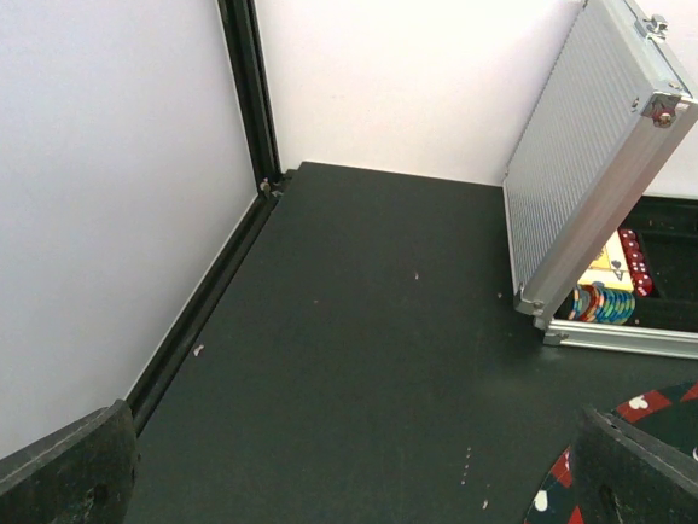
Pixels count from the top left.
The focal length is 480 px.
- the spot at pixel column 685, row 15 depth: 42.0 centimeters.
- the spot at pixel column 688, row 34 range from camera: 43.0 centimeters.
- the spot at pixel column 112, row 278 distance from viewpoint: 41.5 centimeters.
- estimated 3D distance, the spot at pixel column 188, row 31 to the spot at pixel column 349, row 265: 28.2 centimeters.
